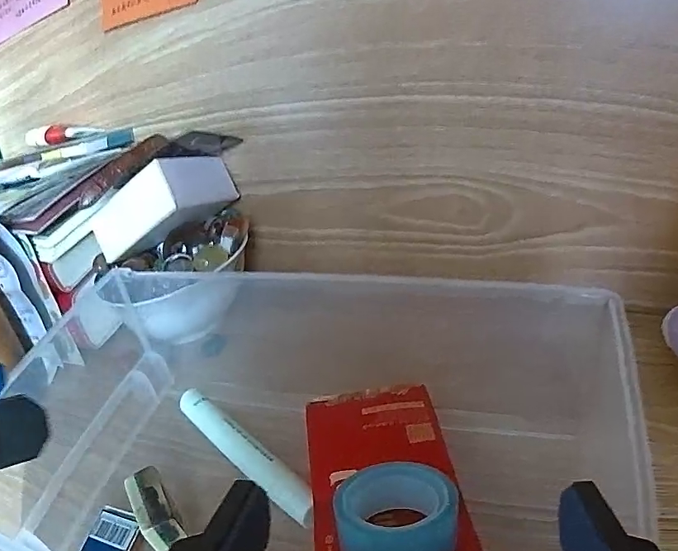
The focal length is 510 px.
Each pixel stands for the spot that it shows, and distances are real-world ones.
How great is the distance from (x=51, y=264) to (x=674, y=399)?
38.2cm

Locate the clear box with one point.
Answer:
(627, 394)

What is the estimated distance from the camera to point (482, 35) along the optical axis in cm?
24.8

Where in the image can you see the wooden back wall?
(503, 105)

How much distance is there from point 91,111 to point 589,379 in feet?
1.286

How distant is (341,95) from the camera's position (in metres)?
0.295

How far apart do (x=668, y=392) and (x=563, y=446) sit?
75mm

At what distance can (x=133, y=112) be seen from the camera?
0.351 metres

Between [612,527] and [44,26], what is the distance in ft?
1.537

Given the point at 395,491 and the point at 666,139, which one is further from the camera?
the point at 666,139

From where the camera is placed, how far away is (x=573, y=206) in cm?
27.6

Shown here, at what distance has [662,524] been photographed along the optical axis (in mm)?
162

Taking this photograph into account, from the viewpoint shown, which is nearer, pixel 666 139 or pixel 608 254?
pixel 666 139

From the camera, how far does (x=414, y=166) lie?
0.301 meters

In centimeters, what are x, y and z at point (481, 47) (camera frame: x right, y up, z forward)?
(7.2, 12.7, 25.1)

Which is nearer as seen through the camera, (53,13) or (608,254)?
(608,254)

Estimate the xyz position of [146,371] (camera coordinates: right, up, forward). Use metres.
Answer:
(-0.115, -0.052, 0.285)

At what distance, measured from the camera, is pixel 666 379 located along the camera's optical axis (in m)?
0.232

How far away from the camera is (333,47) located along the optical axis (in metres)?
0.281
